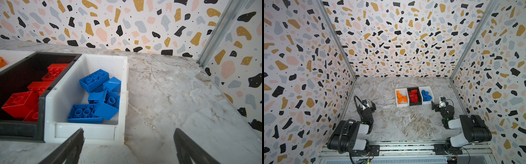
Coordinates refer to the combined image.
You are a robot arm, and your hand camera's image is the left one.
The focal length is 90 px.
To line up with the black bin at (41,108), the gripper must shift left.
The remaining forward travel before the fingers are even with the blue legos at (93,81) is 13.8 centimetres.
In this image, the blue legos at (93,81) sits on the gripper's left.
